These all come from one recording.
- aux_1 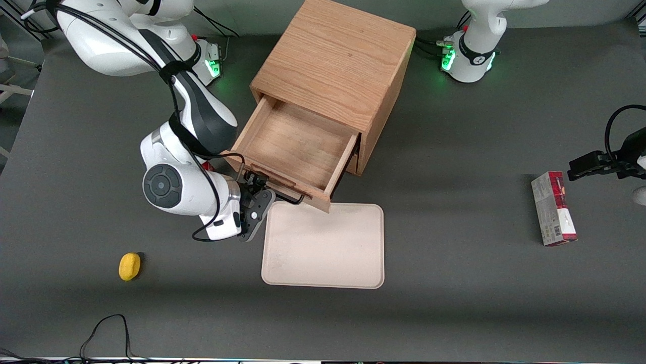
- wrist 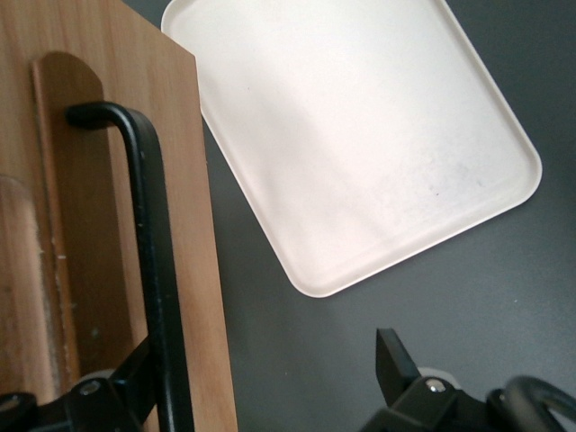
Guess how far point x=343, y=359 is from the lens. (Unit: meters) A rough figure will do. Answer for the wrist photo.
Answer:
0.38 meters
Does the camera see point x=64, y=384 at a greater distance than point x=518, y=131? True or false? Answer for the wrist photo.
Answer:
false
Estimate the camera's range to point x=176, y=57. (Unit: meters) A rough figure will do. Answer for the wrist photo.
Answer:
0.20 meters
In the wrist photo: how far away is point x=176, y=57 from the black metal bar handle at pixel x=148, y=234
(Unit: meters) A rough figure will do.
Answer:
0.13 meters
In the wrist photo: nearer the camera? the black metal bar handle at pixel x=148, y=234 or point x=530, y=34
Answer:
the black metal bar handle at pixel x=148, y=234
